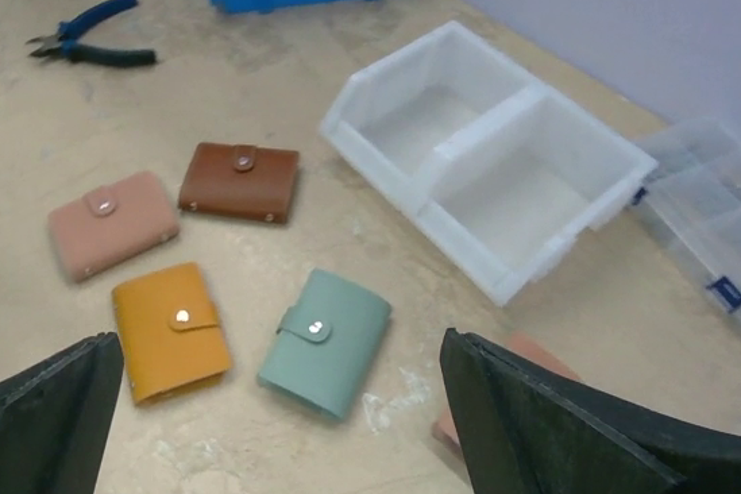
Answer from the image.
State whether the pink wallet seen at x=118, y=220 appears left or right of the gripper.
left
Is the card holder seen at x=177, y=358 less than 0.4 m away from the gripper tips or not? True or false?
true
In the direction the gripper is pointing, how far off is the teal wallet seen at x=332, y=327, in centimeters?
about 20.3 cm
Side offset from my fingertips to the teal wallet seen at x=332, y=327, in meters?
right by 0.039 m
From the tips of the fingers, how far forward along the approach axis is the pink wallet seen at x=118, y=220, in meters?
about 0.312 m
